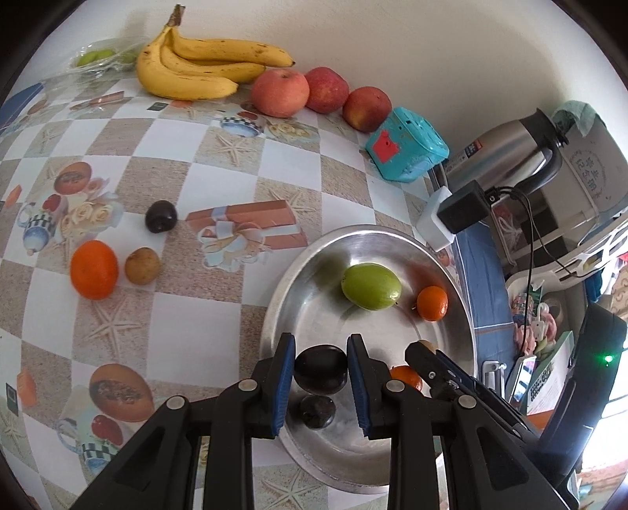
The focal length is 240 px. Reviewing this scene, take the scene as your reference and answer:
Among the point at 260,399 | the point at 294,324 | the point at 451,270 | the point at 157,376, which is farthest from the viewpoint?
the point at 451,270

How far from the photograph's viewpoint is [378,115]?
0.294 metres

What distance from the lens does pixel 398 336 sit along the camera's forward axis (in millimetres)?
221

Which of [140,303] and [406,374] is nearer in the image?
[140,303]

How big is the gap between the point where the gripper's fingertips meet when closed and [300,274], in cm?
5.0

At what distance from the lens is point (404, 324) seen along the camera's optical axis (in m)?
0.230

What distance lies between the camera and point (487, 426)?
5.0cm

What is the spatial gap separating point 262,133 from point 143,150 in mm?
133

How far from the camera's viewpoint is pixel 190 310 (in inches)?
5.96

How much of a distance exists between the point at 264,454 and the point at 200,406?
106 millimetres

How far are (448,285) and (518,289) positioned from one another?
0.357m

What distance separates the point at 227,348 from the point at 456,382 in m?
0.151

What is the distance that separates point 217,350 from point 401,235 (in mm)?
189

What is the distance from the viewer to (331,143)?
0.279m

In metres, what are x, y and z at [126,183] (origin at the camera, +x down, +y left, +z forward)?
(-0.082, 0.169, 0.151)

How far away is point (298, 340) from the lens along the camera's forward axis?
0.579 feet

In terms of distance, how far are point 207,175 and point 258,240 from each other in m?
0.081

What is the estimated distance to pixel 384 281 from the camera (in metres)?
0.189

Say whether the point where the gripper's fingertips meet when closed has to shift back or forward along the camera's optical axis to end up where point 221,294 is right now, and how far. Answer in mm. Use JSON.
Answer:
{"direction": "forward", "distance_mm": 35}

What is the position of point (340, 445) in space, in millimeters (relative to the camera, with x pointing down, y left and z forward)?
(136, -18, 158)

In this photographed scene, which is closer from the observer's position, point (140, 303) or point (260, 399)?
point (260, 399)

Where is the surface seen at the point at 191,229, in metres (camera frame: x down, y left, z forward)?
(-0.037, 0.100, 0.169)

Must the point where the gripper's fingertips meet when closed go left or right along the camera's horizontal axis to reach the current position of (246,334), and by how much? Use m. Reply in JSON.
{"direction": "left", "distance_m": 0.051}

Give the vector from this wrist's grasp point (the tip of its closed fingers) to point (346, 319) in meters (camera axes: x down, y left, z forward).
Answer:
(0.002, -0.025, 0.072)

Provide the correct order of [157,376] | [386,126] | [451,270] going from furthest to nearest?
1. [451,270]
2. [386,126]
3. [157,376]

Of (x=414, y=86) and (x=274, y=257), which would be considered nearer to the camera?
(x=274, y=257)

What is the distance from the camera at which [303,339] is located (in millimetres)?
179
